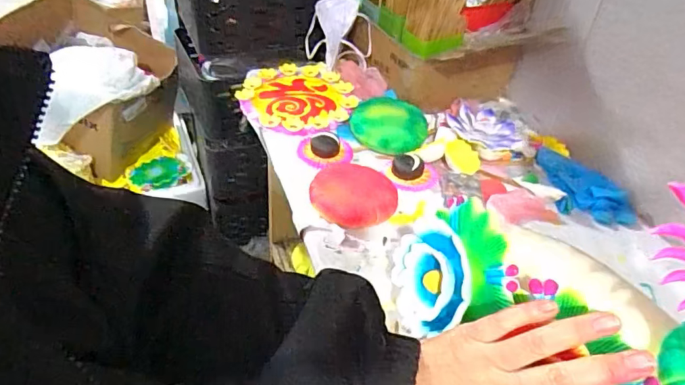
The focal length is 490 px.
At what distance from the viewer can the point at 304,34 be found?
867 millimetres

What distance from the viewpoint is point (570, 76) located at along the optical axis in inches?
29.92

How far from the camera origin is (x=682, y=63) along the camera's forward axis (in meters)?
0.589

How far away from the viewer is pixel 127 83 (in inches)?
40.76

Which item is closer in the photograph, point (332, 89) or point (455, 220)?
point (455, 220)

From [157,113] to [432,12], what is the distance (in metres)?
0.754

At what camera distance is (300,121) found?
29.91 inches

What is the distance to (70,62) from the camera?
102.3 centimetres

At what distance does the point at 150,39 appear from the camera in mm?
1202

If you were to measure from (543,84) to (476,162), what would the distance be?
0.653 ft

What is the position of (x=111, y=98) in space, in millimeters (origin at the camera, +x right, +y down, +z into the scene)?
(-472, -193, 984)

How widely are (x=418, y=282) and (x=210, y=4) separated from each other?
2.115 feet

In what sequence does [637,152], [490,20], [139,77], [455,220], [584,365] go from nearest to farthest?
[584,365] → [455,220] → [637,152] → [490,20] → [139,77]

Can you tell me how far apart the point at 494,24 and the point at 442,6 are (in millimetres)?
95

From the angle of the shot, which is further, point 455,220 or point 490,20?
point 490,20

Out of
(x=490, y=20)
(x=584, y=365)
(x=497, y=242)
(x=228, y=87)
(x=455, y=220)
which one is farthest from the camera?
(x=228, y=87)

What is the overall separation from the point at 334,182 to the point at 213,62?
0.532 metres

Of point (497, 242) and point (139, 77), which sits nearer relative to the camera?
point (497, 242)

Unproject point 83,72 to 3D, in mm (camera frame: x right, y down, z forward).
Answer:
(-544, -252, 1010)

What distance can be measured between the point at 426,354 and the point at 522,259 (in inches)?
5.68

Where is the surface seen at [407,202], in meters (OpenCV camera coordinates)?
(0.088, 0.014, 0.671)

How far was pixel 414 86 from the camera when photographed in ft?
2.667

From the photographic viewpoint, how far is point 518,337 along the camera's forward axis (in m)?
0.309
